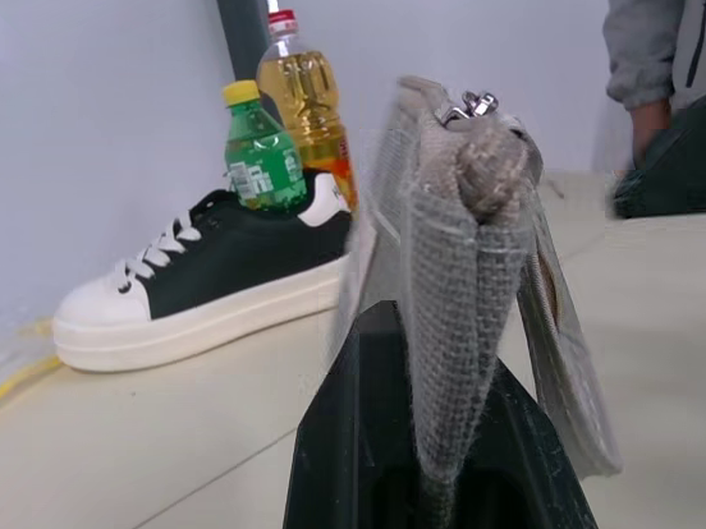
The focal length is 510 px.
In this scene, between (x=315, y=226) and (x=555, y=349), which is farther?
(x=315, y=226)

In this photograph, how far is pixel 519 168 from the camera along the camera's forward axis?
0.06m

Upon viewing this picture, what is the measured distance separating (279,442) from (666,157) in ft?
0.76

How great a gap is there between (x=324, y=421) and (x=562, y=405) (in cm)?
5.2

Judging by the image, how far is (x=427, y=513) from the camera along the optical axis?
58 mm

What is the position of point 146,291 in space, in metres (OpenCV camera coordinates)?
(-0.160, 0.021, 0.390)

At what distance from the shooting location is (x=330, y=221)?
1.398 feet

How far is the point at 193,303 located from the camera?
393 millimetres

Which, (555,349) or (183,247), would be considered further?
(183,247)

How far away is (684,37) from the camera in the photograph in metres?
0.74

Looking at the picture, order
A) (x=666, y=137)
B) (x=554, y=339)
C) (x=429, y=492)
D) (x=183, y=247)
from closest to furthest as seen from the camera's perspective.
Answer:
(x=429, y=492) < (x=554, y=339) < (x=666, y=137) < (x=183, y=247)

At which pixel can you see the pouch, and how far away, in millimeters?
[461, 274], 58 millimeters

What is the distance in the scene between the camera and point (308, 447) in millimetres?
61

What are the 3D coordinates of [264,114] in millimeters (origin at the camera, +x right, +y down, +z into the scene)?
(-74, -125, 421)

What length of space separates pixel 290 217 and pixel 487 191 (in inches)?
14.14

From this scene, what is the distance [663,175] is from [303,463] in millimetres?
115

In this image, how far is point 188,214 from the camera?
422mm

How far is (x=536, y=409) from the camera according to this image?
65 mm
